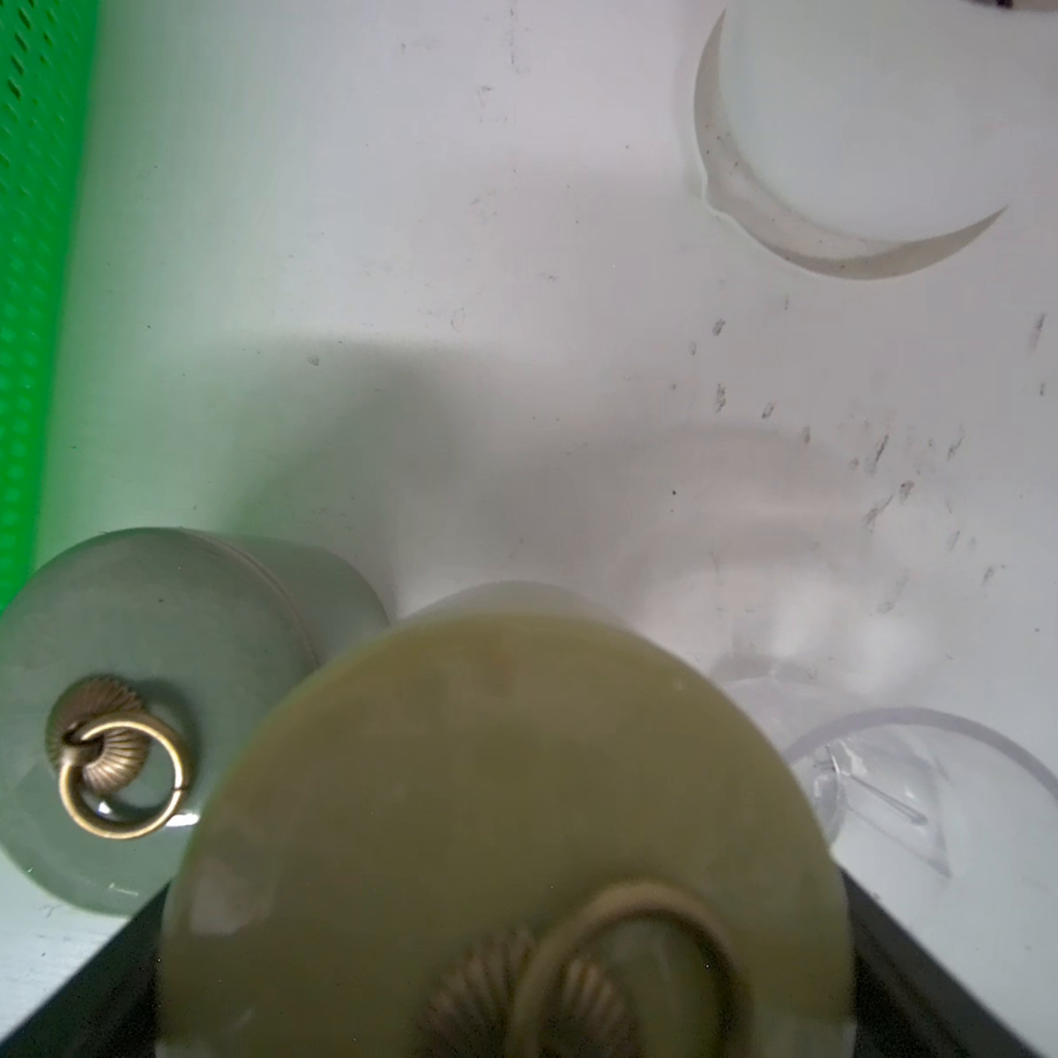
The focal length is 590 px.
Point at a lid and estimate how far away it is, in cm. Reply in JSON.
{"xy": [506, 813], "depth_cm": 6.0}
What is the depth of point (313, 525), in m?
0.217
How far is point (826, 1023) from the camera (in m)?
0.063
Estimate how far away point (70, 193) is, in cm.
21.7
